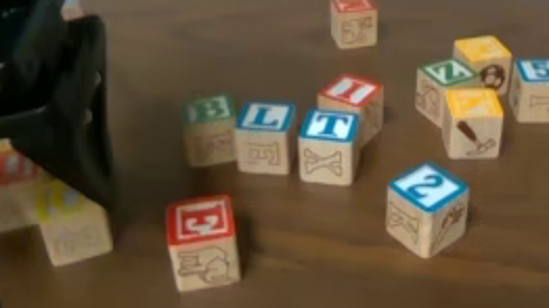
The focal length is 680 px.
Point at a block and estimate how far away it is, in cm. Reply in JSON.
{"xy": [428, 193], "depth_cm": 32.8}
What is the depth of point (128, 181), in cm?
38.7
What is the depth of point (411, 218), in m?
0.33
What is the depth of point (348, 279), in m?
0.32
